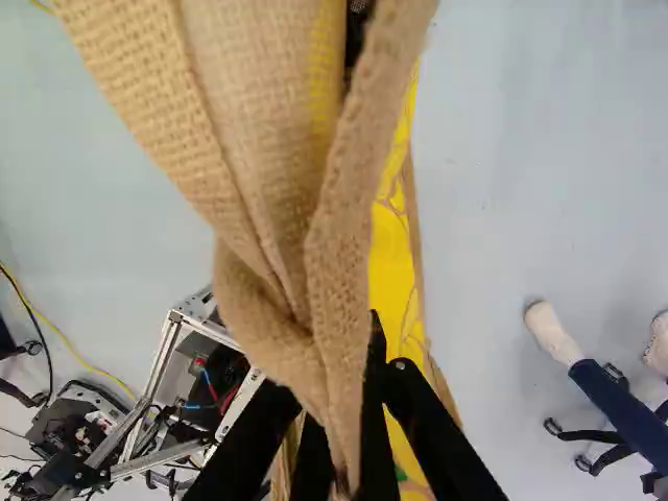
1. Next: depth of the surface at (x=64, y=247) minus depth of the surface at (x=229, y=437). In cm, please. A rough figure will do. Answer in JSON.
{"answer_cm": 93}
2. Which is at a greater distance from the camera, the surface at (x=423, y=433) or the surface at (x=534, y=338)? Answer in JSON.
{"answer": "surface at (x=534, y=338)"}
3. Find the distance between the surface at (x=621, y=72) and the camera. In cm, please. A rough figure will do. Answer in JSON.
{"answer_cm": 76}
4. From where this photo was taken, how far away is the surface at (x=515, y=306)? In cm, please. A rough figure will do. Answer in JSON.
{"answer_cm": 103}
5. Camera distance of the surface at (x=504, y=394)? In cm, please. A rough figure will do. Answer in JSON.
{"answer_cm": 119}
